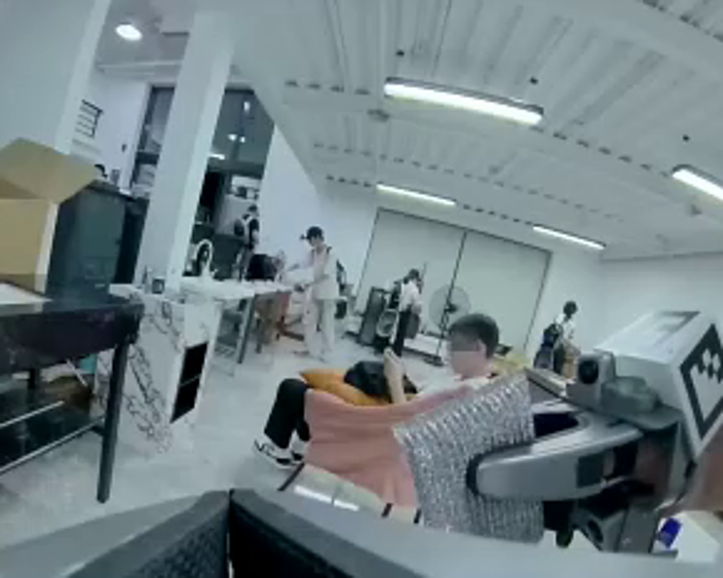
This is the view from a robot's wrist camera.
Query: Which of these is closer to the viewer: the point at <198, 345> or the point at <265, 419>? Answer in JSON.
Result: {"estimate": "point at <198, 345>"}
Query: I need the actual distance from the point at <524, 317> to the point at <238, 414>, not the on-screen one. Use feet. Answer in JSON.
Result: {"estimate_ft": 14.8}
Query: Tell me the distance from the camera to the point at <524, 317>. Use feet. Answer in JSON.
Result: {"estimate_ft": 18.5}
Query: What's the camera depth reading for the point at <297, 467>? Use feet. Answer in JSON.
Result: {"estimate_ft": 6.4}
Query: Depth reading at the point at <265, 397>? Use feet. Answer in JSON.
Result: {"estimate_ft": 9.5}
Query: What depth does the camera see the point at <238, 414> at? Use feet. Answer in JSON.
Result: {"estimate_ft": 8.0}
